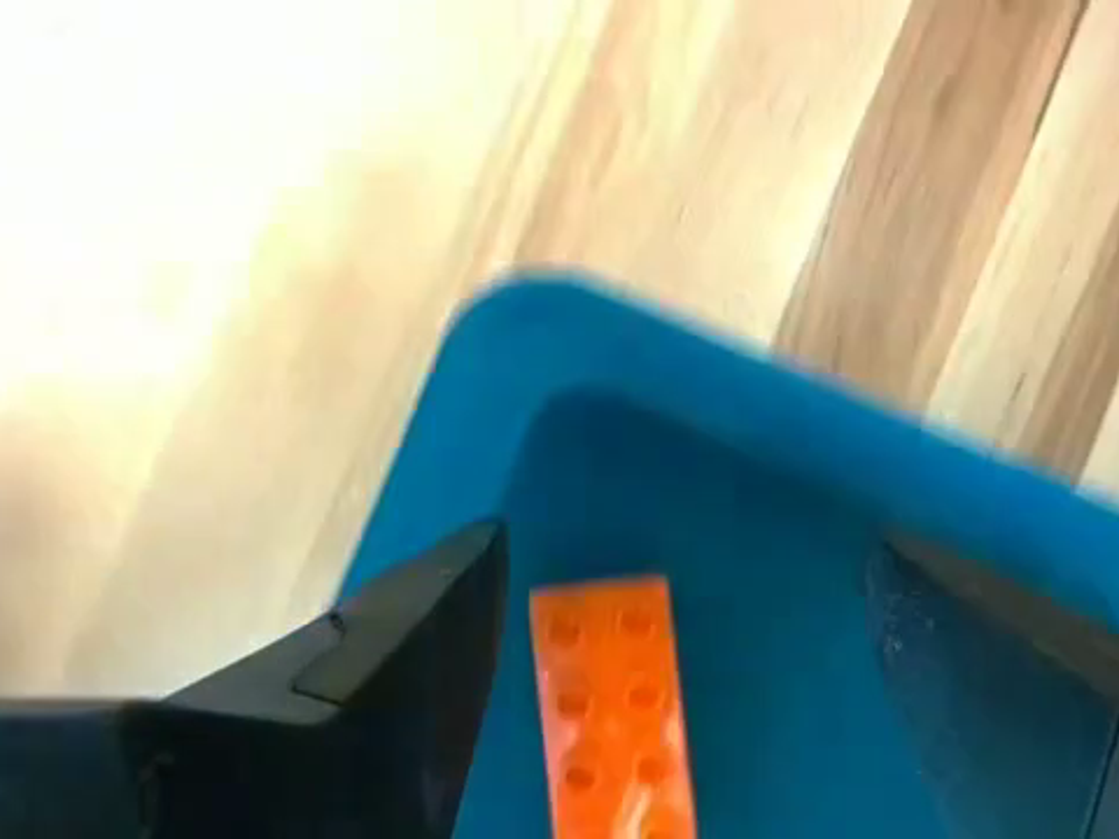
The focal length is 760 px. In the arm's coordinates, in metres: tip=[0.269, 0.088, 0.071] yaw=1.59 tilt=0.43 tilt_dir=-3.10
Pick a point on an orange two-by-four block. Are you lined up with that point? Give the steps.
Orange two-by-four block: pixel (600, 621)
Spot straight below the gripper: (671, 529)
Error right in the picture ≈ -0.016 m
Error up in the picture ≈ -0.019 m
Picture right, in the arm's axes = (cos(yaw), sin(yaw)) = (cos(1.59), sin(1.59)) = (-0.019, 1.000)
Picture up, in the arm's axes = (-sin(yaw), cos(yaw)) = (-1.000, -0.019)
Move = error right · picture right + error up · picture up = -0.016 · (-0.019, 1.000) + (-0.019) · (-1.000, -0.019) = (0.019, -0.016) m
Goal = tip + move = (0.269, 0.088) + (0.019, -0.016) = (0.288, 0.072) m
Length of the move = √(0.019² + (-0.016)²) = 0.025 m
Lined up (within 0.02 m)? 0.025 ≥ 0.02, so no
